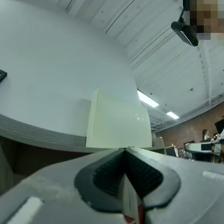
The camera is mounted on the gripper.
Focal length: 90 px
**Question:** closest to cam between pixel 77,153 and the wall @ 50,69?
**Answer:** Pixel 77,153

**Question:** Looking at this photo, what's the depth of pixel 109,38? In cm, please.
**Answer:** Approximately 108.7cm

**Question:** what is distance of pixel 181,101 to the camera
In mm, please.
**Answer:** Approximately 2849mm

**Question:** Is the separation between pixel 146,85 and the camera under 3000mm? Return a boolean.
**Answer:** True

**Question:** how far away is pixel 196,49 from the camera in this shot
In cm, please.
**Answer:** Approximately 109.8cm

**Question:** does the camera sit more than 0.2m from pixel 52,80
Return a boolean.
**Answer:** True

